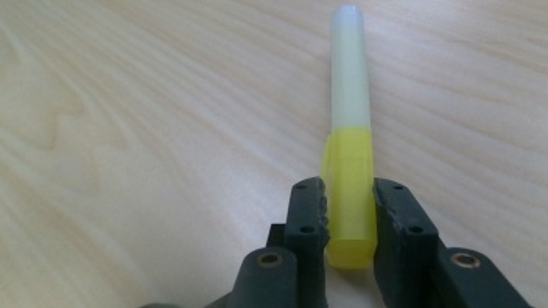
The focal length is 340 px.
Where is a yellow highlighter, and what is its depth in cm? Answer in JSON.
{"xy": [347, 175], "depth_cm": 9.4}
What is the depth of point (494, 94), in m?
0.15
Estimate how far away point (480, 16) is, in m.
0.18
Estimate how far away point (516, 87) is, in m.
0.15
